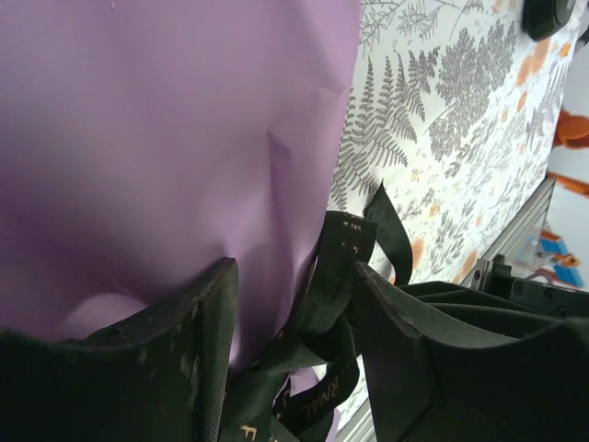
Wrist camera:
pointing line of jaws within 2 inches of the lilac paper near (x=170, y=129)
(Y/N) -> N
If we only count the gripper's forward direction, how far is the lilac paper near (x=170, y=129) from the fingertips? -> 0.6 inches
